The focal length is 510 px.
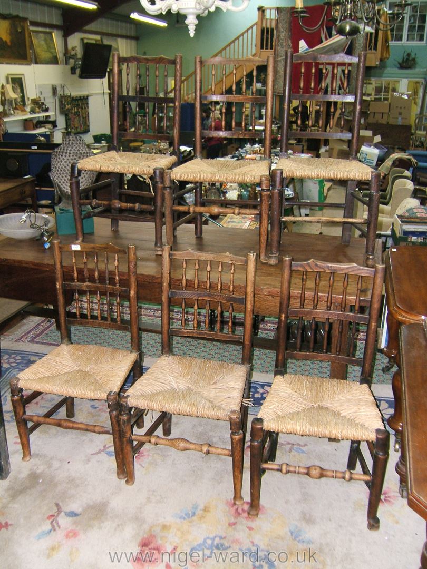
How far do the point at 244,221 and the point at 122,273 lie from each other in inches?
70.3

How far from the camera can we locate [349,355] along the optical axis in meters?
2.42

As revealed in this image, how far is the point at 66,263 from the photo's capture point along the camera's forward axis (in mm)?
2629

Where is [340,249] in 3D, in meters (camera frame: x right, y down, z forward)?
(0.68, -0.19, 2.74)

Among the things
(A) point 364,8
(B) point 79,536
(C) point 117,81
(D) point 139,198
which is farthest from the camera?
(D) point 139,198

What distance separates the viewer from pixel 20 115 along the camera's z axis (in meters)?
7.61

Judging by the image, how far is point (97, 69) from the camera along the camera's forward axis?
391 inches

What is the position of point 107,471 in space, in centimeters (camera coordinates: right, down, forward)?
(-43, 76, 208)

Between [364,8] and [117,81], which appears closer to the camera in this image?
[117,81]

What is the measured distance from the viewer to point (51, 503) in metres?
1.92

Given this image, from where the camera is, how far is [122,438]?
1962mm

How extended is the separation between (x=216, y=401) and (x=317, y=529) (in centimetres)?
58

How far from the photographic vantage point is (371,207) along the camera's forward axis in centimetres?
239

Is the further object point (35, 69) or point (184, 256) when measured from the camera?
point (35, 69)

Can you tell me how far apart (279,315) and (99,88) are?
10.3 m

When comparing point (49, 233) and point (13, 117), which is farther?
point (13, 117)

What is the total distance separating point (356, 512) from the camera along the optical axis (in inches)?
74.8

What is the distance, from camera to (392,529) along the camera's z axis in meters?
1.83

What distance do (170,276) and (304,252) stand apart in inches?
37.3

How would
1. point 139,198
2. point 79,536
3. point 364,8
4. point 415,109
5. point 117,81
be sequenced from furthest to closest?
point 415,109 → point 139,198 → point 364,8 → point 117,81 → point 79,536

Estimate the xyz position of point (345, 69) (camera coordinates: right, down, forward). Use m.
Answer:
(0.70, -1.13, 2.69)

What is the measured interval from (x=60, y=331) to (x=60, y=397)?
0.52 meters

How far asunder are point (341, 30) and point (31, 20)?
6.36m
